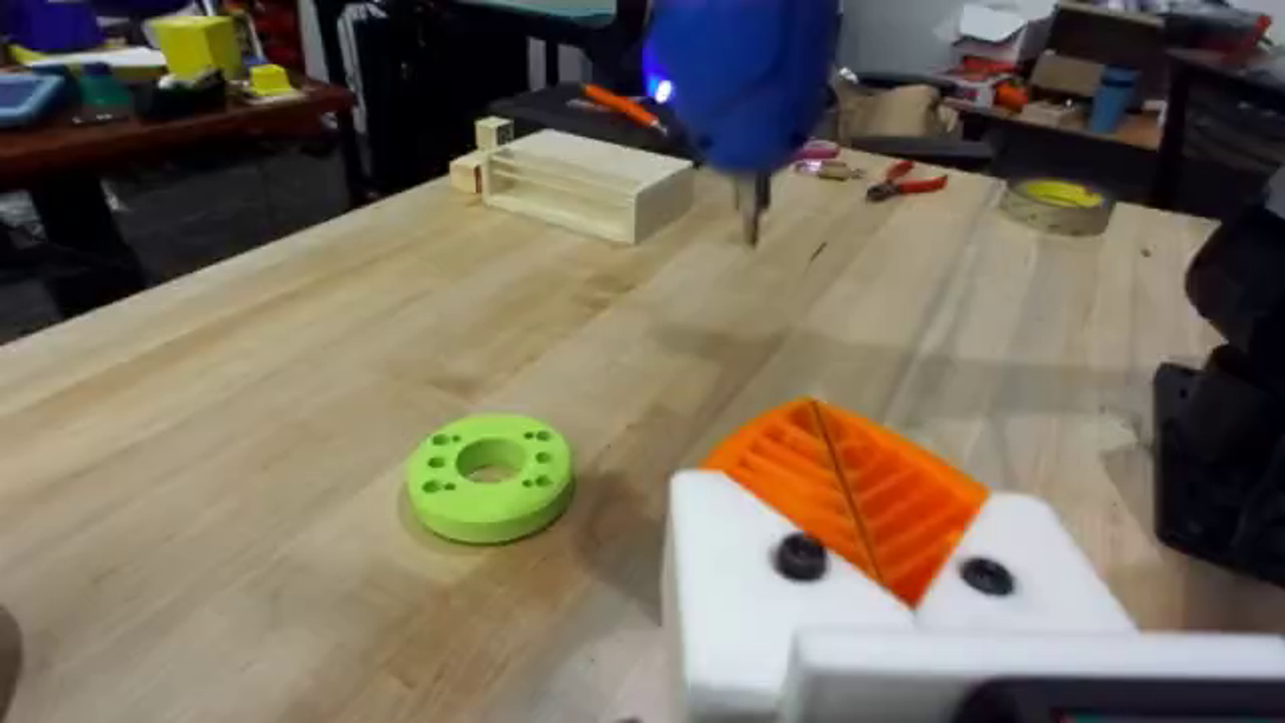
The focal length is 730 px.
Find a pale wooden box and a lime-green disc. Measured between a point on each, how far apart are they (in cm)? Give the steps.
Pale wooden box: at (583, 185), depth ≈ 69.7 cm
Lime-green disc: at (488, 476), depth ≈ 40.7 cm
Offset across the image ≈ 23.7 cm
Depth offset = 69.7 - 40.7 = 29.0 cm
Total distance = √(offset across the image² + depth offset²) = √(23.7² + 29.0²) = 37.5 cm
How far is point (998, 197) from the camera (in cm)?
83.3
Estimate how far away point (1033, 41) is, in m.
2.422
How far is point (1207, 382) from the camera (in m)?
0.413
